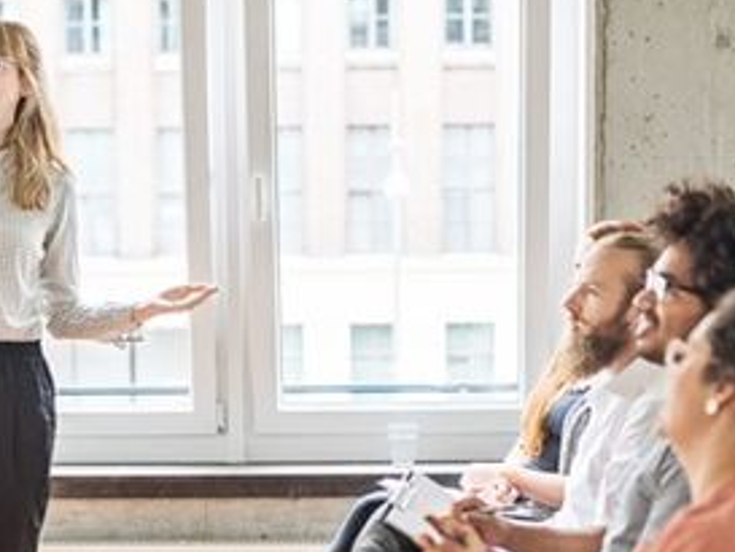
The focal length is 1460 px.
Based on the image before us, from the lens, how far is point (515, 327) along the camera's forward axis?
12.5 feet

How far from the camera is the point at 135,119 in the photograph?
3.75 meters

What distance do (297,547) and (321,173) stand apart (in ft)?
3.14

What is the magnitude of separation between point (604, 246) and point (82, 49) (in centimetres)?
166

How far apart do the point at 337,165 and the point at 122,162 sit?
21.9 inches

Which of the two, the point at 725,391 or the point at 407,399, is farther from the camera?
the point at 407,399

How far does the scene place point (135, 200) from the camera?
377 centimetres

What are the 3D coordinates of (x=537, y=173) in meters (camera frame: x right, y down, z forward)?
(0.43, -0.26, 3.73)

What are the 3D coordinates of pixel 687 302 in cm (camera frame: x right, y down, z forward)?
(47, 4, 217)

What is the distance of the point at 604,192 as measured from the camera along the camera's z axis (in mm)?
3576

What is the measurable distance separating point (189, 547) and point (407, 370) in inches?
29.5

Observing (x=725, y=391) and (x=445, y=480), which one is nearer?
(x=725, y=391)

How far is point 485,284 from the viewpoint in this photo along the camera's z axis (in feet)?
12.5

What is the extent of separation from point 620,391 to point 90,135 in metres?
1.88

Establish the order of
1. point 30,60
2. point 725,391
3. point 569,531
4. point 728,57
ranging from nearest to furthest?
point 725,391
point 569,531
point 30,60
point 728,57

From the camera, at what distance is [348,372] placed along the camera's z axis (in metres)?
3.84

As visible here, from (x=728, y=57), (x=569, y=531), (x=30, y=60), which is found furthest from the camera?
(x=728, y=57)

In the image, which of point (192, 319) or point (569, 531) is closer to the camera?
point (569, 531)

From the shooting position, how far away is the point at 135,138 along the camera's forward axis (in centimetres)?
376

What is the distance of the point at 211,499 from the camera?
3.65 meters

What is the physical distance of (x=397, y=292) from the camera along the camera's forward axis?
12.5 ft

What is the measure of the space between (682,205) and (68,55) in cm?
198

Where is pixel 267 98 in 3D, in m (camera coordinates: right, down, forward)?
(-0.25, -0.45, 3.72)
